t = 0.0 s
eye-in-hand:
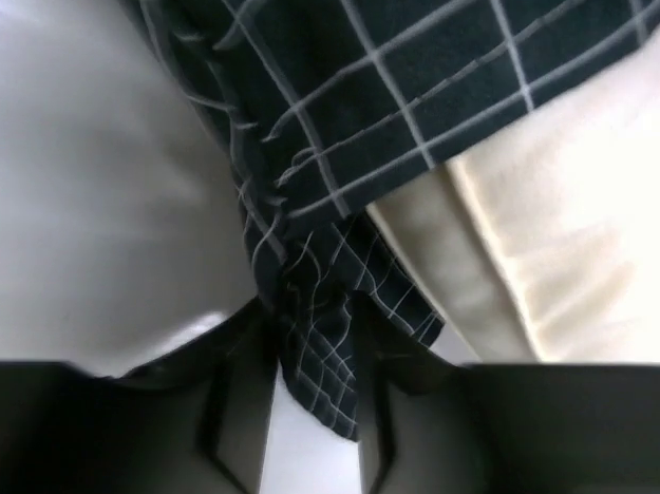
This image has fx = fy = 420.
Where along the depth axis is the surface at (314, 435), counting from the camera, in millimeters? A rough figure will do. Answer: The distance from the camera to the surface at (314, 435) is 191 millimetres.
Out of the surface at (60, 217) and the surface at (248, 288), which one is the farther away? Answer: For the surface at (60, 217) versus the surface at (248, 288), the deeper object is the surface at (248, 288).
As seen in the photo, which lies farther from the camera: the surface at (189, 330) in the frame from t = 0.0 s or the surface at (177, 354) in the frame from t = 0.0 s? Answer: Of the surface at (189, 330) in the frame from t = 0.0 s and the surface at (177, 354) in the frame from t = 0.0 s, the one farther from the camera is the surface at (189, 330) in the frame from t = 0.0 s.
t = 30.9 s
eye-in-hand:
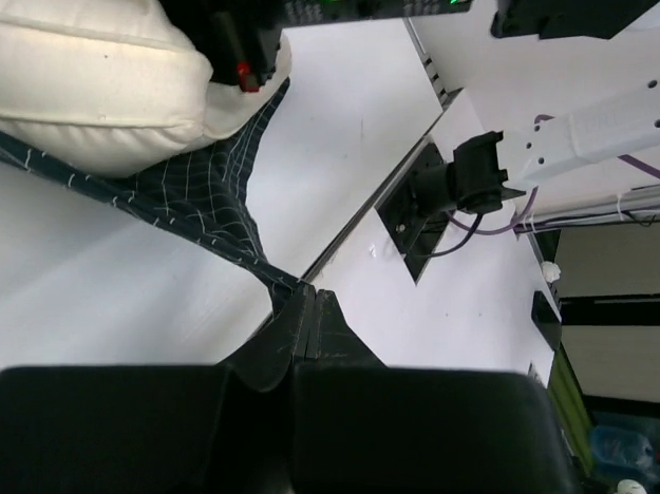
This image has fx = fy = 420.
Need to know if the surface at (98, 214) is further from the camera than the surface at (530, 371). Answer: no
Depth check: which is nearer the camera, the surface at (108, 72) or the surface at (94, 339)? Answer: Looking at the surface at (108, 72) and the surface at (94, 339), the camera sits closer to the surface at (108, 72).
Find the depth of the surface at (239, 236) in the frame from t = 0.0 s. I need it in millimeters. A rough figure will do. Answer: The surface at (239, 236) in the frame from t = 0.0 s appears at a camera distance of 142 millimetres.
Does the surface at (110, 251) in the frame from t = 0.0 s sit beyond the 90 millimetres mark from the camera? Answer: yes
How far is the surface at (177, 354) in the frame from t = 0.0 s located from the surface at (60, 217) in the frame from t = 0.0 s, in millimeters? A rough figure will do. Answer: The distance separating the surface at (177, 354) in the frame from t = 0.0 s and the surface at (60, 217) in the frame from t = 0.0 s is roughly 58 millimetres.
